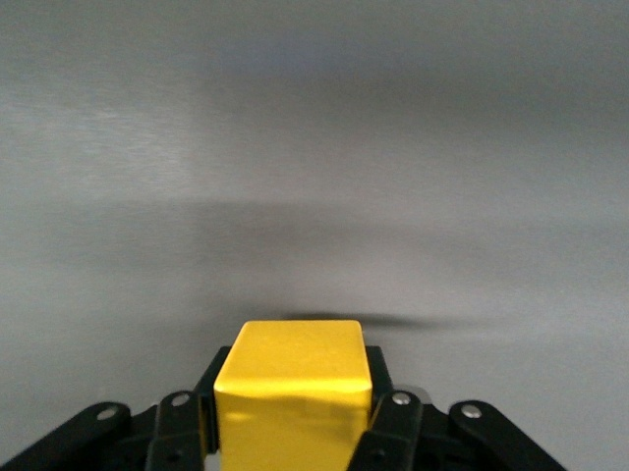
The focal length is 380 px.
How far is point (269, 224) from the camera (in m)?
0.177
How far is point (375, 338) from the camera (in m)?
0.186
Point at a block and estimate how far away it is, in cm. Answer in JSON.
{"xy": [293, 388], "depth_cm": 11.3}
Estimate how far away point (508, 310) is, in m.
0.184
